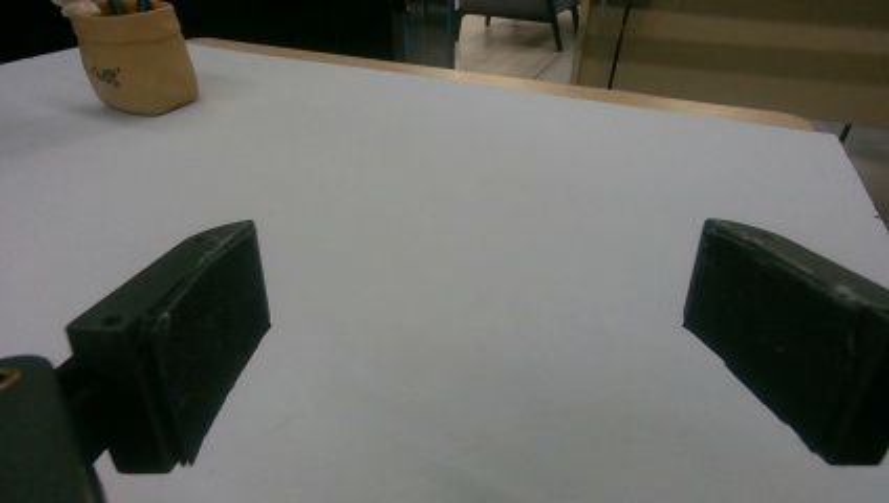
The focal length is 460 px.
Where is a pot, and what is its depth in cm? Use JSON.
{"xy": [135, 66], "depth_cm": 35.8}
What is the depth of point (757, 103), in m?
1.356
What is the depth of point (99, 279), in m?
0.215
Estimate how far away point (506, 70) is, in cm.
284.2
